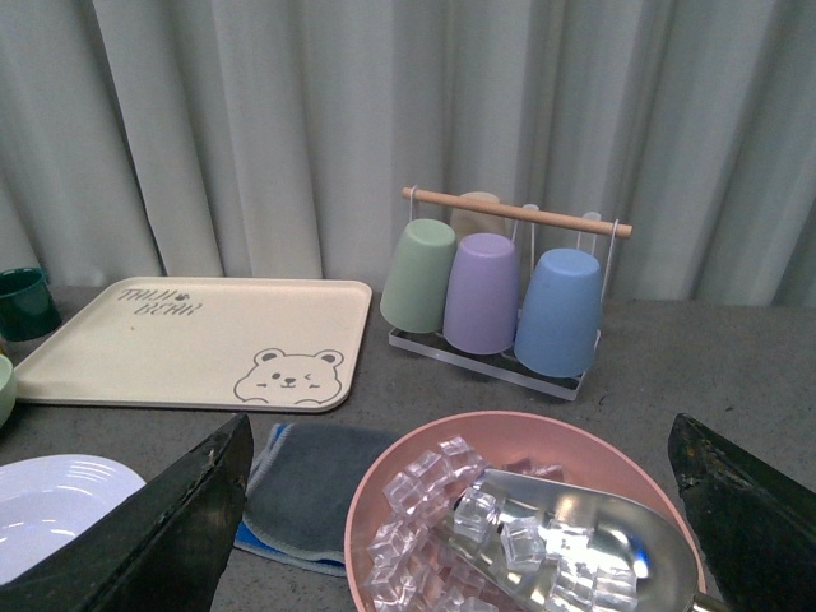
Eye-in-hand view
<question>Compute the distance along the gripper's forward axis from the finger tips to the plate at pixel (55,496). Roughly is fine.</question>
<answer>20 centimetres</answer>
<question>Which direction, left or right, aligns the end effector with the plate at pixel (55,496)?</question>
<answer>left</answer>
